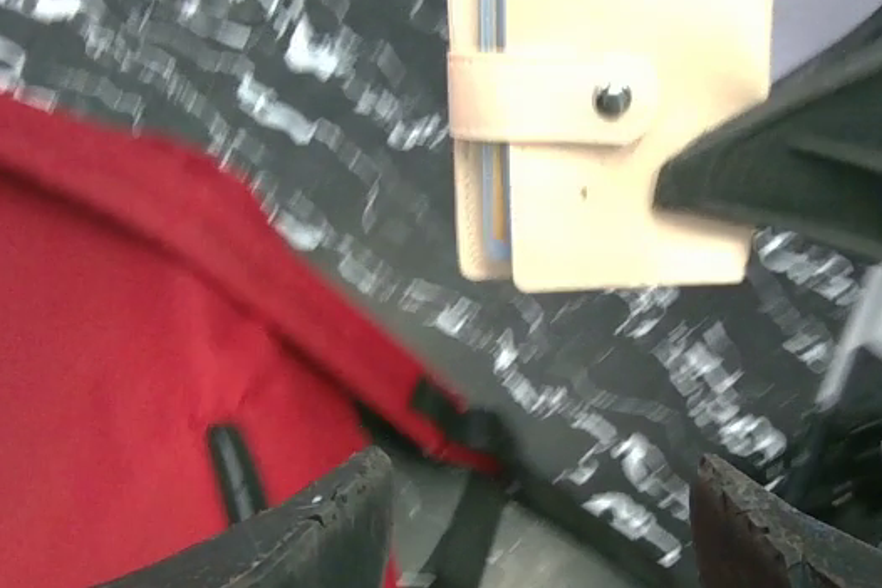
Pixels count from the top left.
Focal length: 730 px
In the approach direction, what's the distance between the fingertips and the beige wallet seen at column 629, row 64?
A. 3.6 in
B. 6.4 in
A
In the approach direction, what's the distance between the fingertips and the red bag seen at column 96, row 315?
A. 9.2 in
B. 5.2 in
B
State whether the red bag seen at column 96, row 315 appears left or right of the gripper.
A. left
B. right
A
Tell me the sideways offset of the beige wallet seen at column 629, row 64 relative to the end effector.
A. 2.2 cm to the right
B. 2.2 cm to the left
A
